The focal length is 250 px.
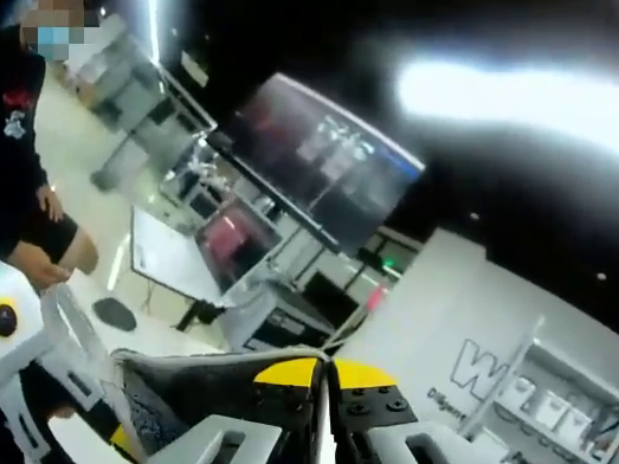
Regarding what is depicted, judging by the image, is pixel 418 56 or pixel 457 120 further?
pixel 457 120

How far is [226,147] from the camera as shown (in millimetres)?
725

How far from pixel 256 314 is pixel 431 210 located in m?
2.47

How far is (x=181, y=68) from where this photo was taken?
4.07 meters

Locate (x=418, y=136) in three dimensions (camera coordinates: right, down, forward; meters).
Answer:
(1.071, -0.962, 2.203)

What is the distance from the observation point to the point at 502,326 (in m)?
1.94

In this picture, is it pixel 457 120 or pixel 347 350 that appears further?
pixel 347 350

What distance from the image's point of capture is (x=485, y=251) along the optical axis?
2469mm

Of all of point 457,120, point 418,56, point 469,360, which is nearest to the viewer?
point 418,56

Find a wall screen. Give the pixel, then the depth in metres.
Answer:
(320, 174), 0.660 metres

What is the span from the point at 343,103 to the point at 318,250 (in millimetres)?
4210

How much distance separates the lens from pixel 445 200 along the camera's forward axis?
2664 millimetres

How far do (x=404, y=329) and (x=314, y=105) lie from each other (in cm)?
248.0

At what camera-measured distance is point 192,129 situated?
484.7 centimetres

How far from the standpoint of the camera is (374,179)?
0.64 m

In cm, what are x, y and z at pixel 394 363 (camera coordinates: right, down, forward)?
(89.2, 138.6, 226.7)

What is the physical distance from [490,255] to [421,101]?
85.92 inches

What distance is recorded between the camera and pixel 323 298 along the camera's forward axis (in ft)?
11.90
